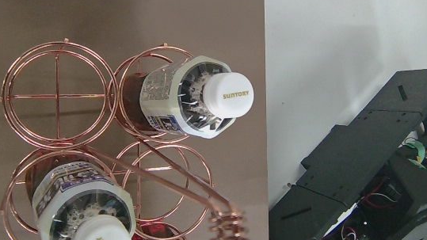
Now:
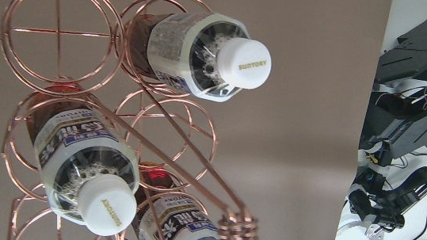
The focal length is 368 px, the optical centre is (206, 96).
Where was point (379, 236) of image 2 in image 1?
out of view
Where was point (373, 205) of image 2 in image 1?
out of view
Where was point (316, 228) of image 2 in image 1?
out of view
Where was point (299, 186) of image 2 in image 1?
out of view
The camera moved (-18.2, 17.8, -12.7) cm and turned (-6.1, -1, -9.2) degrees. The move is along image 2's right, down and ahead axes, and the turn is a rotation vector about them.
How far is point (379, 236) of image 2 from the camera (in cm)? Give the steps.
Match in image 1: out of view, so can't triangulate
Depth ≈ 88.2 cm
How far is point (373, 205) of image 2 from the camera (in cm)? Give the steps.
Match in image 1: out of view, so can't triangulate
Depth ≈ 81.1 cm
